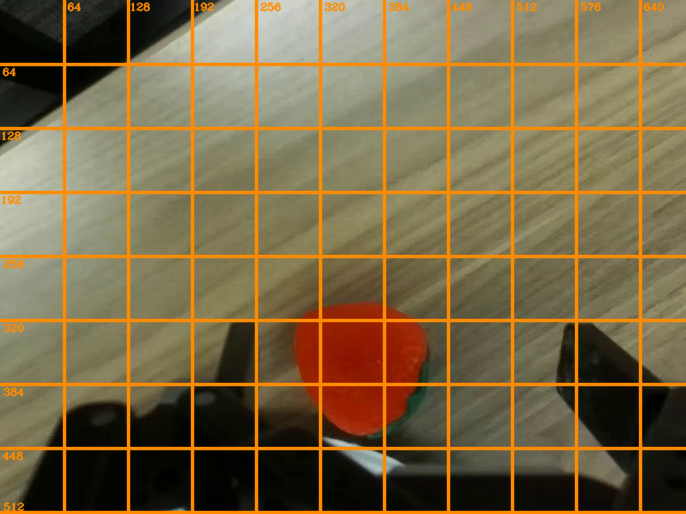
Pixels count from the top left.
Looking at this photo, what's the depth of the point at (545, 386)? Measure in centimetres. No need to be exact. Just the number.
24

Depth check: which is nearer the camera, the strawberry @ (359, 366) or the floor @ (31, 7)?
strawberry

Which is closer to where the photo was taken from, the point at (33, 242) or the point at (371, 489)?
point at (371, 489)

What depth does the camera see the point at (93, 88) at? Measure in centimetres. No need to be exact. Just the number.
19

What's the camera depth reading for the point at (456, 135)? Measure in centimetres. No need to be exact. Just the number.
21

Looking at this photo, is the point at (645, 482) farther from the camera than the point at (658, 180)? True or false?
False.

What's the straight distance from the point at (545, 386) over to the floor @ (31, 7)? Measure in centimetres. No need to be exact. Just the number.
124

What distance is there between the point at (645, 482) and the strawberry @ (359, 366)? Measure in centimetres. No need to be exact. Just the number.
10

